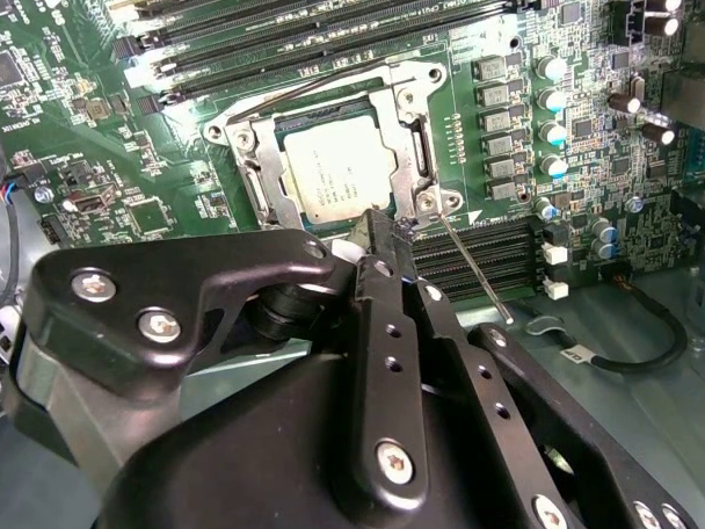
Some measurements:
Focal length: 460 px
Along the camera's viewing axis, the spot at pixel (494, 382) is 94 mm out.
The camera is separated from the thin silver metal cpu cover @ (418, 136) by 192 mm.
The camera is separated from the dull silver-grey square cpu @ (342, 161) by 193 mm.
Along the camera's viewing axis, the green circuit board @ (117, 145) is 196 mm out.
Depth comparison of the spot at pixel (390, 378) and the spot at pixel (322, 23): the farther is the spot at pixel (322, 23).
